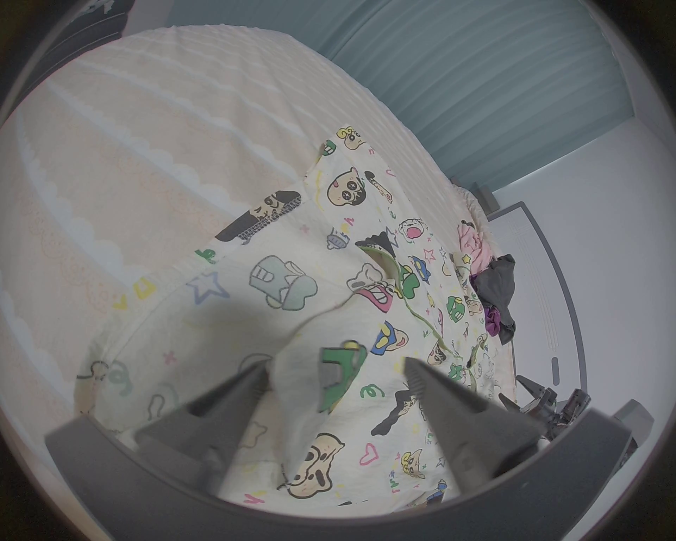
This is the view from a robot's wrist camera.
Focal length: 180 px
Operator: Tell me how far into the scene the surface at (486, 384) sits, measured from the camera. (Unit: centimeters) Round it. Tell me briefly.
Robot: The distance from the camera to the surface at (486, 384) is 33 cm.
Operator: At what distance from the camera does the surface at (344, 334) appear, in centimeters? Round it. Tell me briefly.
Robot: The depth of the surface at (344, 334) is 11 cm.
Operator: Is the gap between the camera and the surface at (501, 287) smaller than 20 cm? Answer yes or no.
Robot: no
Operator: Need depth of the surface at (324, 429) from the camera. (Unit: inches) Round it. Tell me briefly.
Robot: Looking through the camera, the surface at (324, 429) is about 4 in away.
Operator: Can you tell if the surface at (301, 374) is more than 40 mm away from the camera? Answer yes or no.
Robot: yes
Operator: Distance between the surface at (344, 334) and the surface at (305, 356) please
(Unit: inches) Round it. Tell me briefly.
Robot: Measured point to point, the surface at (344, 334) and the surface at (305, 356) are 1 in apart.
